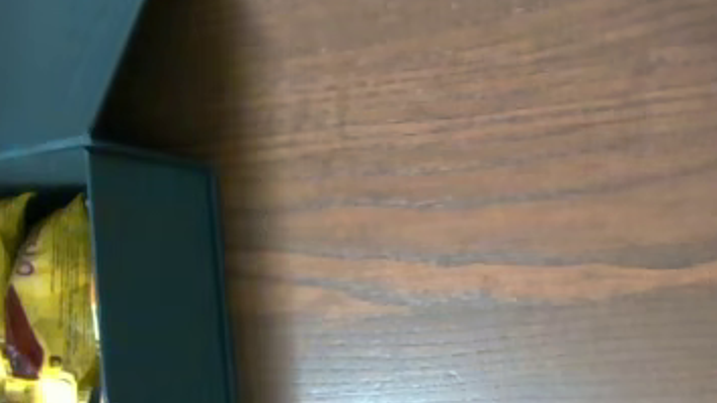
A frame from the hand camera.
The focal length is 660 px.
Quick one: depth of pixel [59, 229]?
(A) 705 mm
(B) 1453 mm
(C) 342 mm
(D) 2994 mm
C
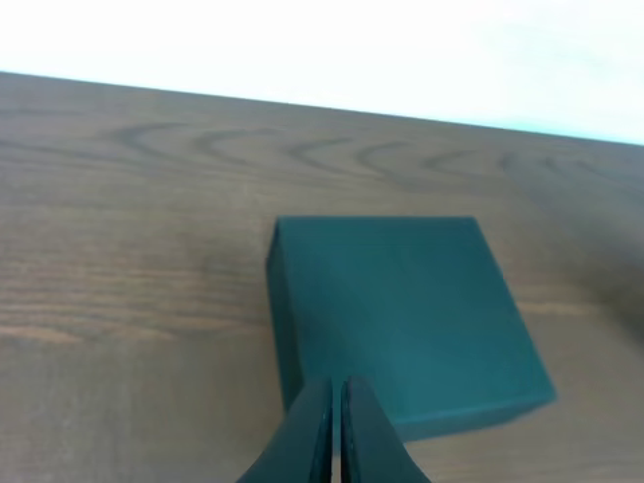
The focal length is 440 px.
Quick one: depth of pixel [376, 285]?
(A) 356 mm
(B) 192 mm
A
